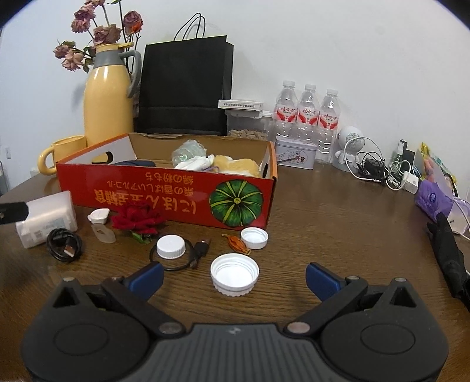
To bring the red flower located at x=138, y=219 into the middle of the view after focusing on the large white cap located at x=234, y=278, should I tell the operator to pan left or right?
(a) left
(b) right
a
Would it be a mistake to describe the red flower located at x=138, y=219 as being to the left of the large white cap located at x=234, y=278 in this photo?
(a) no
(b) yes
a
